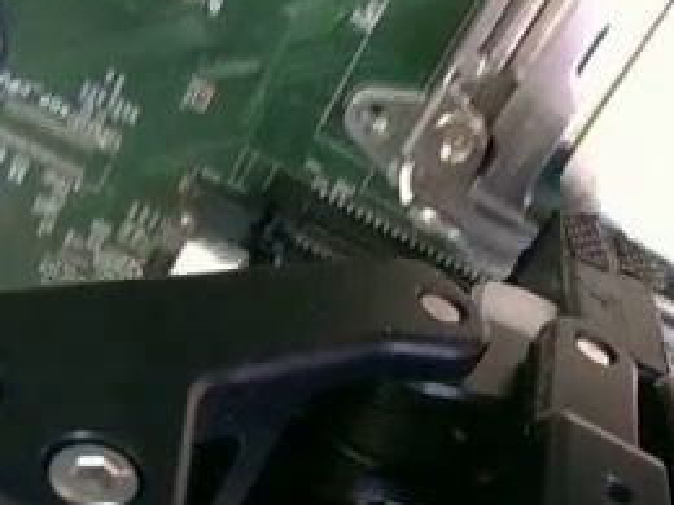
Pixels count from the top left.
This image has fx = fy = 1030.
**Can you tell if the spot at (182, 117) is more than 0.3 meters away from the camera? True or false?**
False.

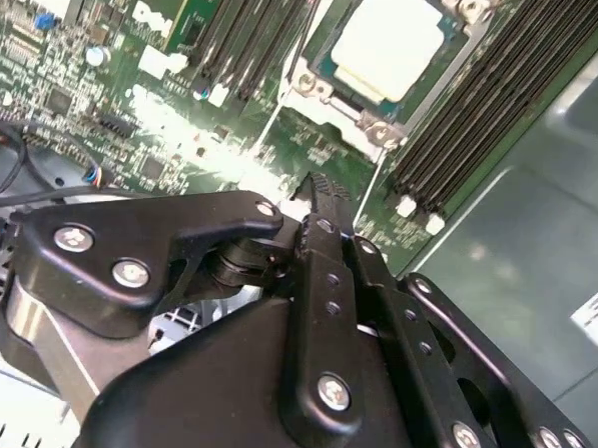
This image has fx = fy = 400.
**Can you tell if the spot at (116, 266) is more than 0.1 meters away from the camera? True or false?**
False.

